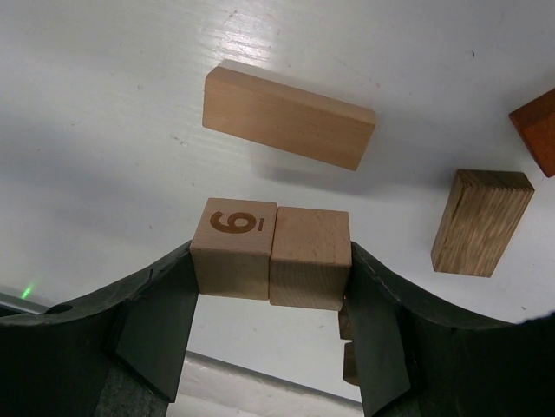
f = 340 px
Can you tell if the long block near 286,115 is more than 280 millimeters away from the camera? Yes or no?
No.

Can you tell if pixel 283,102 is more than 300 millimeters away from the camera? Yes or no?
No.

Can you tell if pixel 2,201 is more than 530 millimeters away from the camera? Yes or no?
No.

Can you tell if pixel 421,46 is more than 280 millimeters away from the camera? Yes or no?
No.

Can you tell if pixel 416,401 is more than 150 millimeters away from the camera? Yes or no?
No.

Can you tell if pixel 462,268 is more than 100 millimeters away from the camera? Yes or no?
Yes.

